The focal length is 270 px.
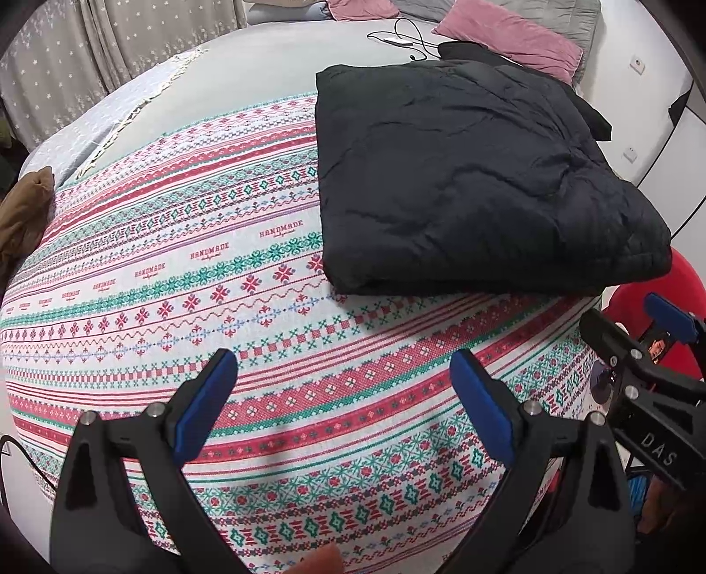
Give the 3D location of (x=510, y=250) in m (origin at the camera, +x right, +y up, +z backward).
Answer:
(0.100, 0.020, -0.142)

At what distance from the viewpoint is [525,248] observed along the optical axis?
5.40 inches

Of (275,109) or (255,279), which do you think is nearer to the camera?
(255,279)

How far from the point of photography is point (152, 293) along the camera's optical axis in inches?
7.99

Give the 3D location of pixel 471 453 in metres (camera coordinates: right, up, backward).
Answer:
(0.095, -0.127, -0.157)

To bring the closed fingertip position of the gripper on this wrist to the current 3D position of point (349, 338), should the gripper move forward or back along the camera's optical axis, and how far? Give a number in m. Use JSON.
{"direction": "forward", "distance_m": 0.066}

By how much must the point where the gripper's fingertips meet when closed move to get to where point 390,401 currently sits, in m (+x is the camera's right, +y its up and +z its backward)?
(0.032, -0.049, -0.046)

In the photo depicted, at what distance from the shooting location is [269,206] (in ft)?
0.814

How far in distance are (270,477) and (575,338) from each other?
29.7cm

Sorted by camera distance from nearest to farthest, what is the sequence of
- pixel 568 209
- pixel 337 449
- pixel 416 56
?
pixel 568 209 < pixel 337 449 < pixel 416 56

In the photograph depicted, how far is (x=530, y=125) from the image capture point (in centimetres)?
14.1

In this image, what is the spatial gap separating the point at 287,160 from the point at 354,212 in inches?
6.35

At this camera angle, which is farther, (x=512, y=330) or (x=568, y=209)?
(x=512, y=330)

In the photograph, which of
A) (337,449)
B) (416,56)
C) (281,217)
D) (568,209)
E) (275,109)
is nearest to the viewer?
(568,209)

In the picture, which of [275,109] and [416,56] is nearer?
[275,109]

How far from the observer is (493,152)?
0.141 meters

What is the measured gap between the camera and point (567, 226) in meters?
0.119

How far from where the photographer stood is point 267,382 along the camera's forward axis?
0.179 metres

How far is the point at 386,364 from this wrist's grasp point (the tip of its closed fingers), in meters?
0.070

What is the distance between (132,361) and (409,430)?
0.232 metres

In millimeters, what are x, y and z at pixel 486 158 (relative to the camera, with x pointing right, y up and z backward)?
(89, 78, -140)

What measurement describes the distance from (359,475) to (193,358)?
0.493ft

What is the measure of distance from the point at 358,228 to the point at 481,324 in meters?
0.131

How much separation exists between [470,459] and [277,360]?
0.165 m

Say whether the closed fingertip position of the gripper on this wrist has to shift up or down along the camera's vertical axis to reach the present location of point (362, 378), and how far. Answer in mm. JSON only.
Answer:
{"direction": "down", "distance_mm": 33}

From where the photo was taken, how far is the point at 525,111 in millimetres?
147

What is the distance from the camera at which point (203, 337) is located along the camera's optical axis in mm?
190
